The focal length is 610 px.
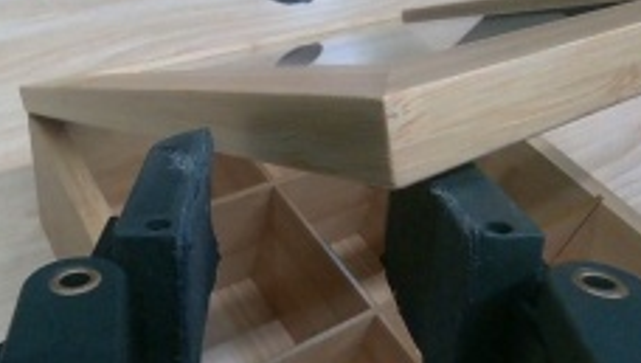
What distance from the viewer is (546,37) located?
0.369 ft

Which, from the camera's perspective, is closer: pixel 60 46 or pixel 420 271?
pixel 420 271

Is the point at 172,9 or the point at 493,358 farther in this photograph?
the point at 172,9

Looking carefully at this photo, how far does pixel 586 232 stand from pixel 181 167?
263mm

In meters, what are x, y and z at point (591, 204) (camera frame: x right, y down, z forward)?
(0.125, 0.010, 0.302)

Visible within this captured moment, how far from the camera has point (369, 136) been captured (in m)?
0.086

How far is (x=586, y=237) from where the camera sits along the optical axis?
308 mm

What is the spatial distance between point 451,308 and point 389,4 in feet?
1.679

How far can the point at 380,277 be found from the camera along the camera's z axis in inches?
12.96

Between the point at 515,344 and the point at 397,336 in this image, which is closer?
the point at 515,344

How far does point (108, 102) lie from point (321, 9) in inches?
14.59

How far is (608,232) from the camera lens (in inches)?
11.77

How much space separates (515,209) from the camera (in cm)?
8.1

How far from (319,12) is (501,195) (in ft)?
1.513

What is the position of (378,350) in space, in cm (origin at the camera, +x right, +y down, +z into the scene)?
(2.0, 6.1, 22.9)

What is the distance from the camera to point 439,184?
0.287ft

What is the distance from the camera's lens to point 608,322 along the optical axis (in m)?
0.065

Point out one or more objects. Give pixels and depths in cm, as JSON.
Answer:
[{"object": "box wall", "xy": [57, 175], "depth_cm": 23.7}, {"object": "lid", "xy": [560, 66], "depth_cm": 10.1}]
